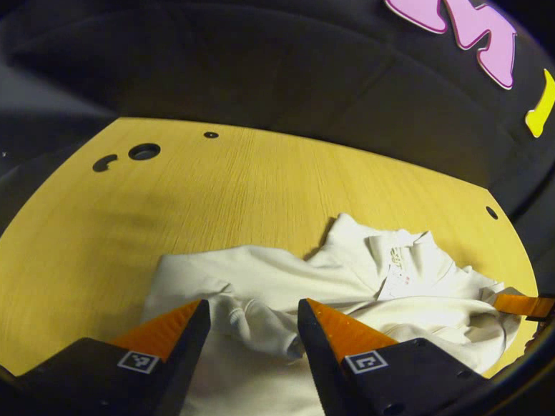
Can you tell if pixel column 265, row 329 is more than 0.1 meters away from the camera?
Yes

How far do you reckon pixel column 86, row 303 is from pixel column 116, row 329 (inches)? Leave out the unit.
1.7

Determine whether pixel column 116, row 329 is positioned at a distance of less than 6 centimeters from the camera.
No

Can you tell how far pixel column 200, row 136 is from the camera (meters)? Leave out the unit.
0.380

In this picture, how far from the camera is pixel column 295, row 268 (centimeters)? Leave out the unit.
21.2

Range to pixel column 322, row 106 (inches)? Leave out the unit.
14.1

